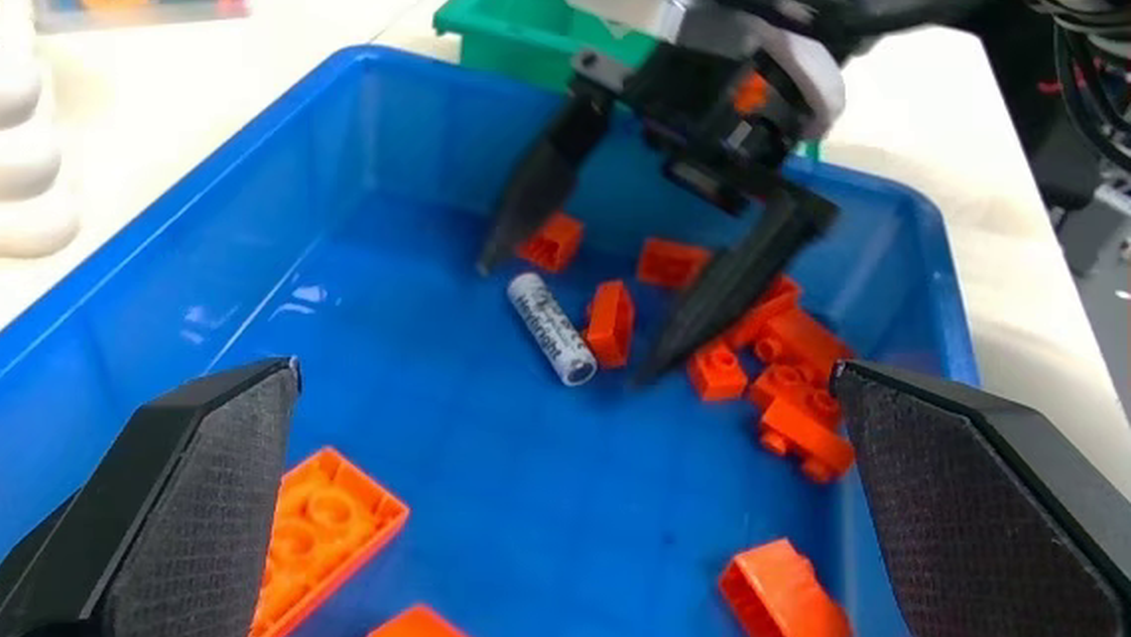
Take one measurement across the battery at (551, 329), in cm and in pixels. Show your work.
Physical span ≈ 4.7 cm
Edges: (515, 276), (586, 382)
Span in pixels = √((586 - 515)² + (382 - 276)²) = 128 px
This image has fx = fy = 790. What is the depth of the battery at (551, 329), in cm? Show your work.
Depth = focal length × physical span / span in pixels = 790 × 4.7 / 128 = 29.0 cm
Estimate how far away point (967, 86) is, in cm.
54.6
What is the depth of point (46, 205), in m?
0.278
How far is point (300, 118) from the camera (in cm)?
27.0
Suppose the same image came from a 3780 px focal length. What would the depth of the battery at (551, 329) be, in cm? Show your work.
Depth = focal length × physical span / span in pixels = 3780 × 4.7 / 128 = 138.8 cm
